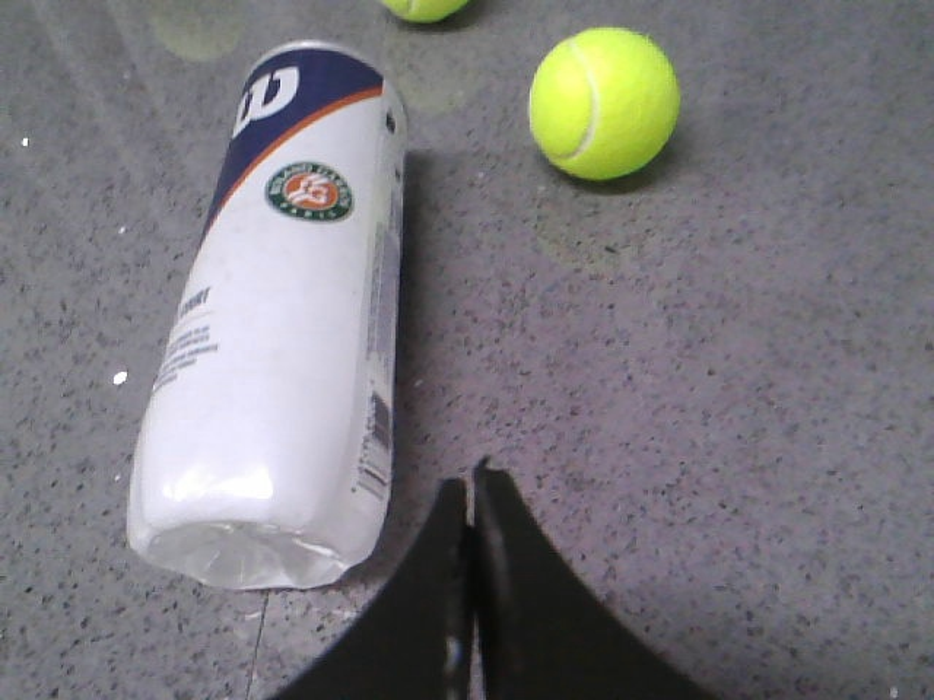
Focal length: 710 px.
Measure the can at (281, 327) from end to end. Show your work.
True span ≈ 19.4 cm
Opposite edges: (246, 589), (321, 42)
Span in the image = √((321 − 246)² + (589 − 42)²) = 552 px
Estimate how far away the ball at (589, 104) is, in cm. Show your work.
True span ≈ 6.4 cm
Opposite edges: (529, 104), (679, 104)
Span in the image = 679 − 529 = 150 px
Distance = focal length × true span / span in the image = 710 × 6.4 / 150 = 30.3 cm
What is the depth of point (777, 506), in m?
0.23
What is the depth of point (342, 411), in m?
0.19
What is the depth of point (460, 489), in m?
0.11
